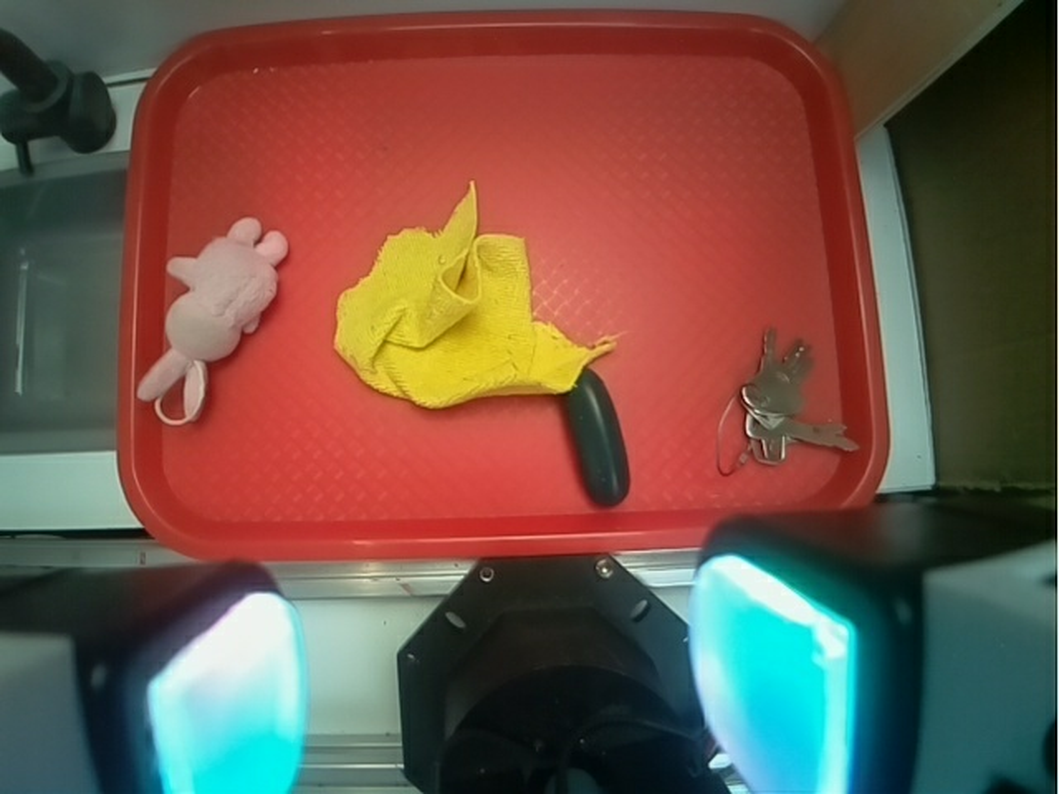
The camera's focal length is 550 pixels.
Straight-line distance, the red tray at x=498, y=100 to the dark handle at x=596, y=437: 20 centimetres.
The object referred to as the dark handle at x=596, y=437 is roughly 7 centimetres long.
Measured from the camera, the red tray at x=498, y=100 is 31 centimetres away.
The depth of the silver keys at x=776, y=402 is 29 centimetres.
